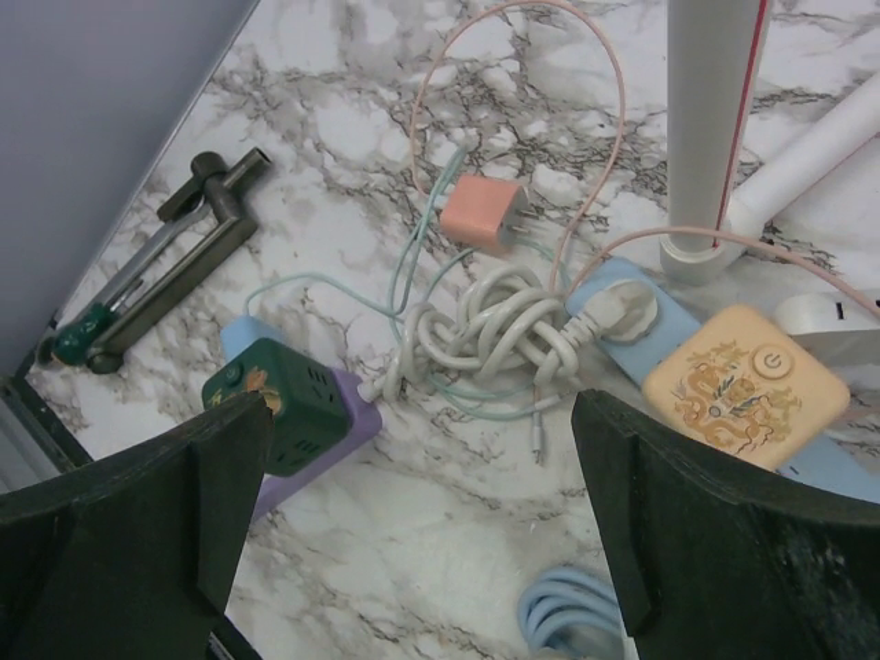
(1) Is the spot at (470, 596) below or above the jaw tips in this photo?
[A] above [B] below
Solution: B
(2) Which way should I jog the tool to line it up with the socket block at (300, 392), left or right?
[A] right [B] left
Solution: B
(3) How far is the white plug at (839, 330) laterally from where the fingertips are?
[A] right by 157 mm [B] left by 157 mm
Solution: A
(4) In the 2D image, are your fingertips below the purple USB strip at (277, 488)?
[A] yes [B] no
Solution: B
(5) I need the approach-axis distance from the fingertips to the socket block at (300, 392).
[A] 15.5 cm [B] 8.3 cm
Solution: B
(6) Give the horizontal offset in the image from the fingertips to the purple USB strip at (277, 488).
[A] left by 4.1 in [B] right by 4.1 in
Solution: A
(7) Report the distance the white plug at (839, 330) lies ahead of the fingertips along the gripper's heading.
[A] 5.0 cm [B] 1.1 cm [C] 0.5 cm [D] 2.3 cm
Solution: A
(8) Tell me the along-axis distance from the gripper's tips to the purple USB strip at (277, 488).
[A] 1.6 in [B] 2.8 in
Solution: B
